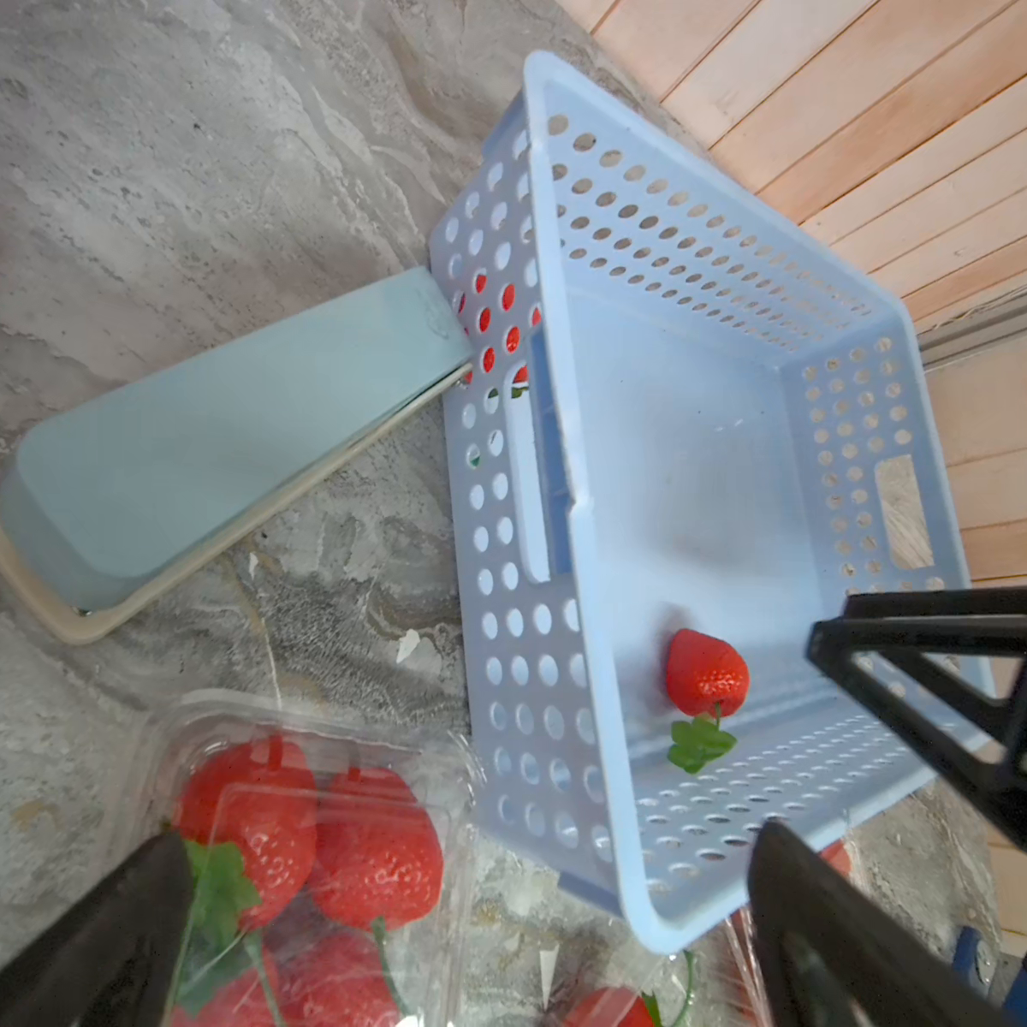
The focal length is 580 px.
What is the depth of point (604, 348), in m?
0.306
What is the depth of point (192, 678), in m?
0.169
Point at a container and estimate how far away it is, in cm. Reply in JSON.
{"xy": [695, 454], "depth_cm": 34.0}
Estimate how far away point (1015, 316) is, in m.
0.617
